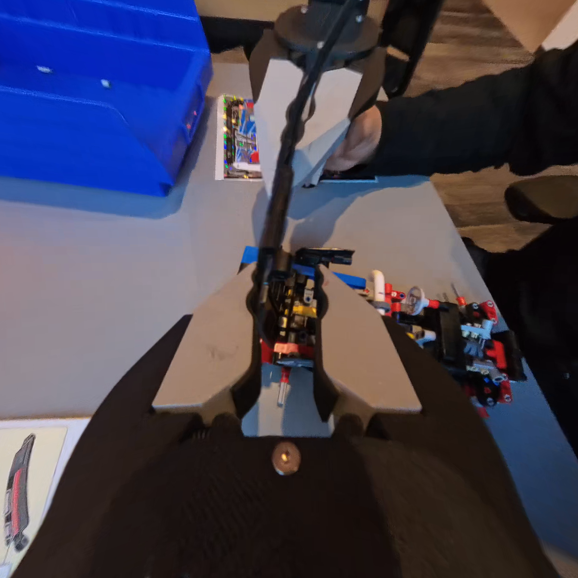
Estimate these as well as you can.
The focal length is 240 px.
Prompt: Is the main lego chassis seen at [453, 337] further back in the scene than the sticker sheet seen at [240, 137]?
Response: No

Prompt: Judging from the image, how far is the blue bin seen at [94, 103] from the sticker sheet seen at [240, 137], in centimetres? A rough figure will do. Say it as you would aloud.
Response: Eighteen centimetres

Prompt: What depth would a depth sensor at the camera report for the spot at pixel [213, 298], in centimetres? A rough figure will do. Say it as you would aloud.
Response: Ten centimetres

